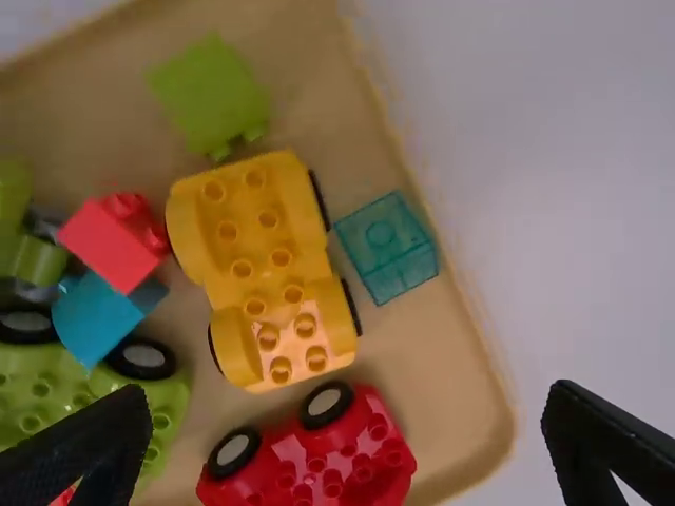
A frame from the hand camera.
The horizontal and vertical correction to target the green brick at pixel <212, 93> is 2.0 inches left and 2.4 inches up.
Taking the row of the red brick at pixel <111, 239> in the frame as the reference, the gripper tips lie below it.
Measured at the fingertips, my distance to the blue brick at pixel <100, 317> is 4.3 inches.
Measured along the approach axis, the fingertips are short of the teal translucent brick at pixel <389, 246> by 3.8 inches.
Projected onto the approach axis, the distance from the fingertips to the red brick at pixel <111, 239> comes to 2.6 inches.
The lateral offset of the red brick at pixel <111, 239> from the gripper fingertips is 3.4 inches left.
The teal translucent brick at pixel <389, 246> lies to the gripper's right.
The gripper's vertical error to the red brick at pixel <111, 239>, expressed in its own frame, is 0.5 inches up.
